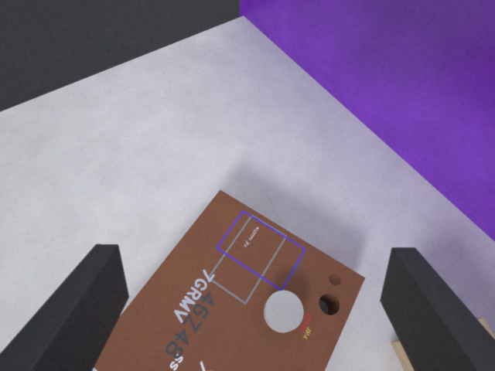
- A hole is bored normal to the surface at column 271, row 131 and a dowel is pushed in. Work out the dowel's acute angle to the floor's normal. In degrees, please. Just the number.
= 0
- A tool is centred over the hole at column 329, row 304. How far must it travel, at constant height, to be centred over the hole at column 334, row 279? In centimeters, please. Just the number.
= 2.6
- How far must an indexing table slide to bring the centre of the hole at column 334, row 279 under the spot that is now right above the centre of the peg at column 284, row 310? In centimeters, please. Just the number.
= 6.7
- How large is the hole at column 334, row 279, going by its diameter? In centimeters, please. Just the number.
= 1.3
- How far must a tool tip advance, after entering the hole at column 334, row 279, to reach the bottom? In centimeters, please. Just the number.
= 0.4
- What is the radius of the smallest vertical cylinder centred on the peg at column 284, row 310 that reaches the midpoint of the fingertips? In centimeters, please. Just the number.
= 4.7
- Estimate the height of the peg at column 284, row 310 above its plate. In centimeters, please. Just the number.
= 1.6
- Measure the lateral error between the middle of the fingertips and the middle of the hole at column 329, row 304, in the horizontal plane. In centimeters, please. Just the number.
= 9.6
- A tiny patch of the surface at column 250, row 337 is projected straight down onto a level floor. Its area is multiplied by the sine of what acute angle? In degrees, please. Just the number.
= 90
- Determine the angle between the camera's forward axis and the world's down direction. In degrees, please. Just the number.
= 29
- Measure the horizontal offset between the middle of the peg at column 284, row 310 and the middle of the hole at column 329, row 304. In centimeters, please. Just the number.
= 5.0
